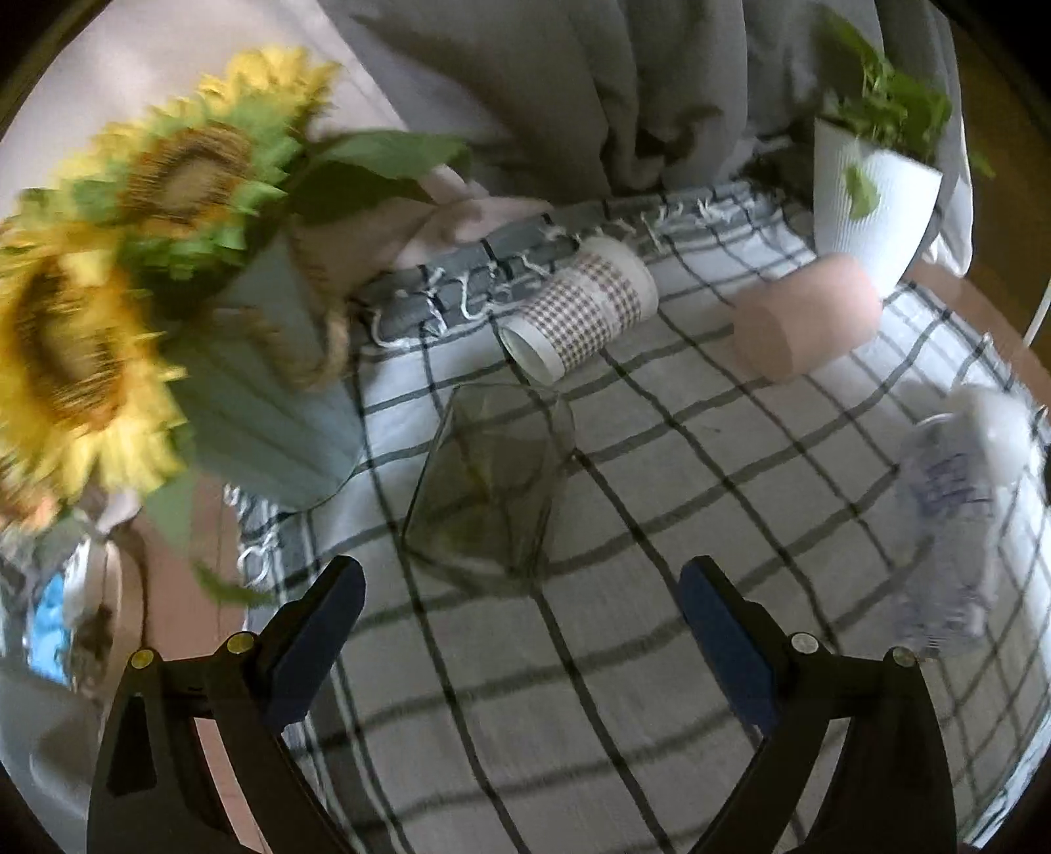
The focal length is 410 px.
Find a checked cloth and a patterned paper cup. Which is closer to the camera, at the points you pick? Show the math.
Checked cloth: pixel (559, 719), depth ~ 15.4 cm
Patterned paper cup: pixel (607, 289), depth ~ 23.3 cm
Depths: 15.4 < 23.3
Answer: checked cloth
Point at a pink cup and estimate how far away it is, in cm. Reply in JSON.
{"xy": [819, 313], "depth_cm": 19.1}
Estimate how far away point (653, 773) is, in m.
0.130
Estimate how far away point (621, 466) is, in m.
0.224
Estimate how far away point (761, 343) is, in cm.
21.8
